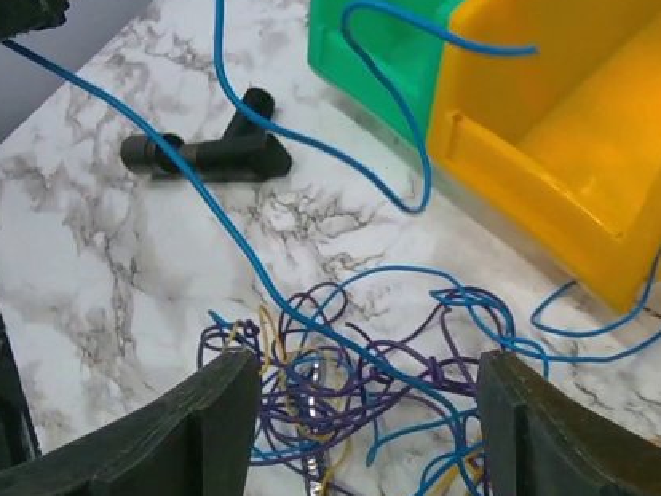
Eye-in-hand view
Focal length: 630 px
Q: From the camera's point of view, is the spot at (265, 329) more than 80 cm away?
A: Nope.
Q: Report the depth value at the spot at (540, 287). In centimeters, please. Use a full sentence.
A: In camera coordinates, the spot at (540, 287) has a depth of 26 cm.
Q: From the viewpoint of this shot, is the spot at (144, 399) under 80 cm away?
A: Yep.
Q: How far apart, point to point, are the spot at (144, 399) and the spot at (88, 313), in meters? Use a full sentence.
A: Between the spot at (144, 399) and the spot at (88, 313), the distance is 0.09 m.
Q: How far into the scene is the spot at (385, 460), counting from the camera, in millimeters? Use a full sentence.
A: Along the camera's viewing axis, the spot at (385, 460) is 256 mm out.
